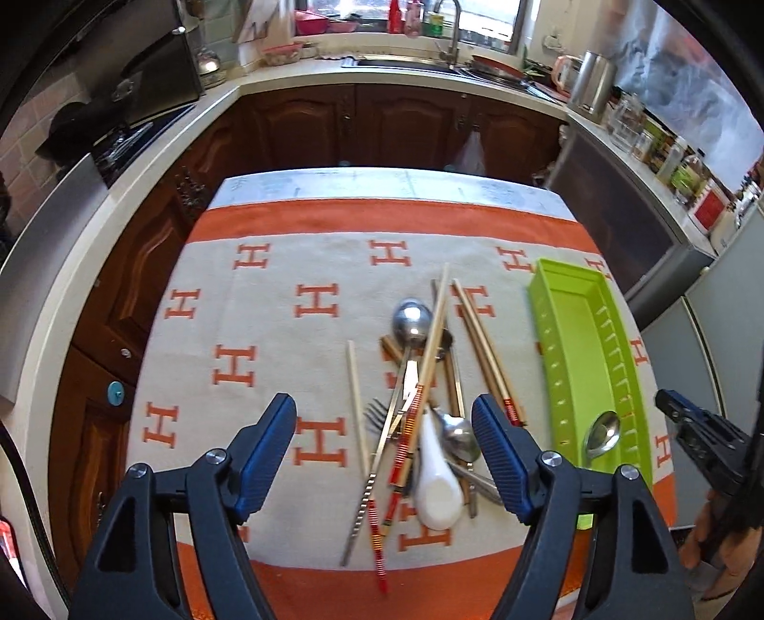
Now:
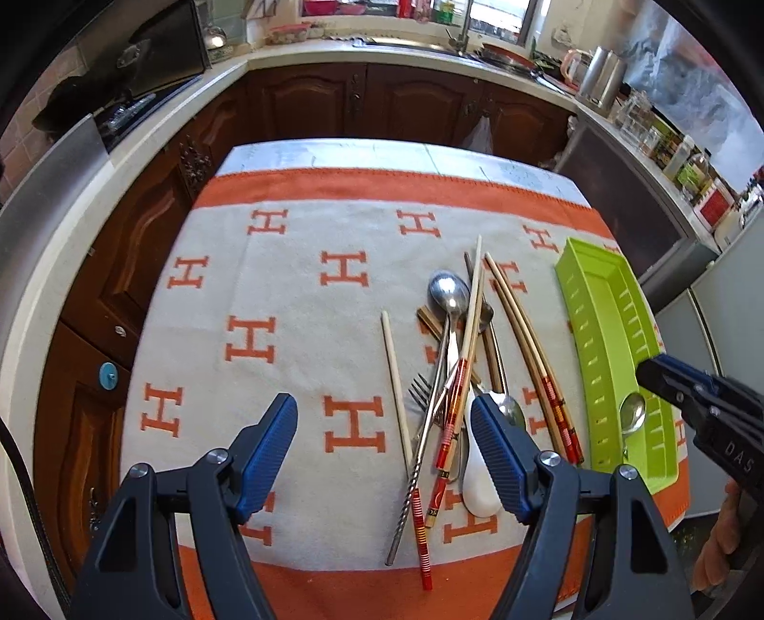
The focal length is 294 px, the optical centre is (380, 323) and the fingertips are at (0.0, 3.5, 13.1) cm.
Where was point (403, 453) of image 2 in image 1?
[361, 468]
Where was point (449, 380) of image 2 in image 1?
[407, 403]
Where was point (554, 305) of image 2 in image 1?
[523, 327]
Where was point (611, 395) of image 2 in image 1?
[572, 418]
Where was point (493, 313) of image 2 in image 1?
[454, 339]
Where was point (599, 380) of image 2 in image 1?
[564, 403]
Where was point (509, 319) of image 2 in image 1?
[473, 343]
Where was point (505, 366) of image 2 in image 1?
[465, 390]
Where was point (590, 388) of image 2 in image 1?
[556, 410]
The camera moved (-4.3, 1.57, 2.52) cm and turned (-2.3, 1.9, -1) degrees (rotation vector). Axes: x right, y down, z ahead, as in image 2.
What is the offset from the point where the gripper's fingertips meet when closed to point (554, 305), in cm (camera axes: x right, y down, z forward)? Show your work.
Same point in image 1: (523, 327)
Lens distortion: too large to triangulate
Depth: about 29.1 cm
Right of the camera: about 19.8 cm
Down from the camera: about -2.0 cm
From the fingertips = (right, down, depth) - fingertips = (19.8, -2.0, 29.1) - (0.0, 3.5, 13.1) = (19.8, -5.5, 16.0) cm
If I closed now, would that point be between the fingertips? no
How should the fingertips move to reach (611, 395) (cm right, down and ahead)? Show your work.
Same point in image 1: (572, 418)
Lens distortion: too large to triangulate
Depth: about 19.9 cm
Right of the camera: about 21.0 cm
Down from the camera: about 6.5 cm
From the fingertips = (right, down, depth) - fingertips = (21.0, 6.5, 19.9) - (0.0, 3.5, 13.1) = (21.0, 3.0, 6.8) cm
If I closed now, would that point be between the fingertips? no
